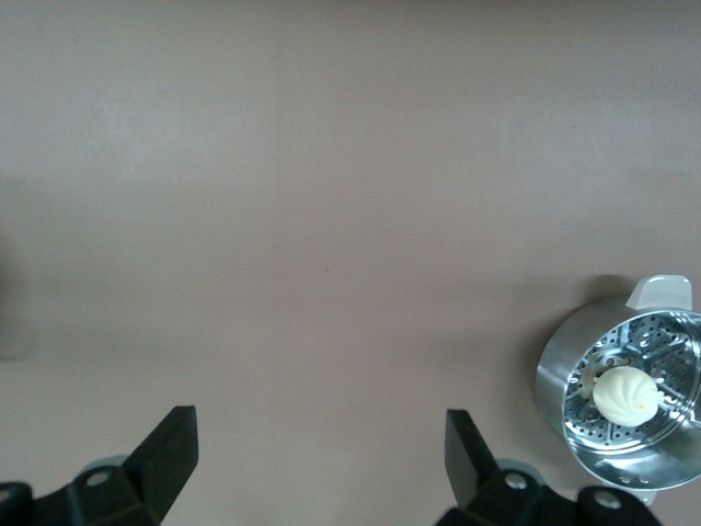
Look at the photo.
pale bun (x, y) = (625, 397)
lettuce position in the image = not in frame
